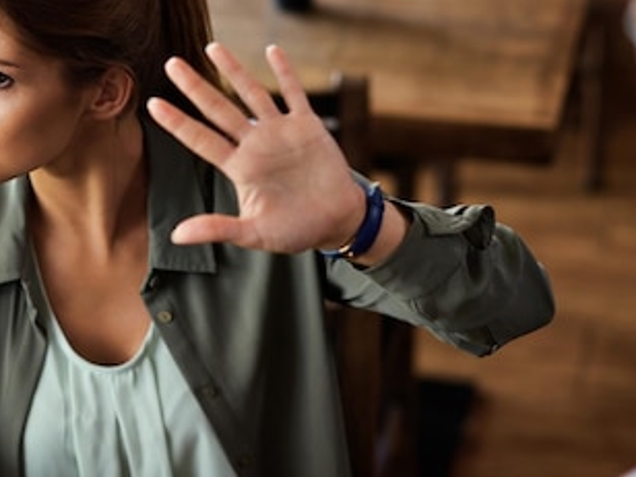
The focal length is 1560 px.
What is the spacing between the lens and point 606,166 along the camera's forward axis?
401 cm

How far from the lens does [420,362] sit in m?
3.18

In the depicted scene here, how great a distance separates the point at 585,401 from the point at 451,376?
269 millimetres

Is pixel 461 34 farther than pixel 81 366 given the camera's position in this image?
Yes

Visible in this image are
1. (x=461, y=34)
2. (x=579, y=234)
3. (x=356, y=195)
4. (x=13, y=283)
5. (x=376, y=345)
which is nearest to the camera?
(x=356, y=195)

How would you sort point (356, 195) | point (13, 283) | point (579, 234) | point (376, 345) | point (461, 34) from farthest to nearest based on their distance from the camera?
point (579, 234), point (461, 34), point (376, 345), point (13, 283), point (356, 195)

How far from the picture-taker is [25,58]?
141 cm

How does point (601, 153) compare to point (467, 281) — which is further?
point (601, 153)

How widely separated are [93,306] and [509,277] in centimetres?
40

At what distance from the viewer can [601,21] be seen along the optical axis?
3932 millimetres

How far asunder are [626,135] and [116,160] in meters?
2.89

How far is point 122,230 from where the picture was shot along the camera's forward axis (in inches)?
60.3

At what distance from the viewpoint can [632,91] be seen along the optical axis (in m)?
4.55

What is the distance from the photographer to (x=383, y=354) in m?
2.41

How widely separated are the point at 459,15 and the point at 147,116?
4.77ft

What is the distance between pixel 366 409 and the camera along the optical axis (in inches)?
66.3

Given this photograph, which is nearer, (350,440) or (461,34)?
(350,440)

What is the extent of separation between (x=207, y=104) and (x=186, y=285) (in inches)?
15.1

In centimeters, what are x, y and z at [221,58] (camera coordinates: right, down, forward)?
(-7, -13, 117)

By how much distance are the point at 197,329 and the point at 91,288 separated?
12 cm

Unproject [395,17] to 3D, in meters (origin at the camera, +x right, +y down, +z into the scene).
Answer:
(0.14, -0.41, 2.87)

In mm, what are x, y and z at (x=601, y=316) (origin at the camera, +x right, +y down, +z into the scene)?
(604, 167, 3322)

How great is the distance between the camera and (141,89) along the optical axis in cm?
149
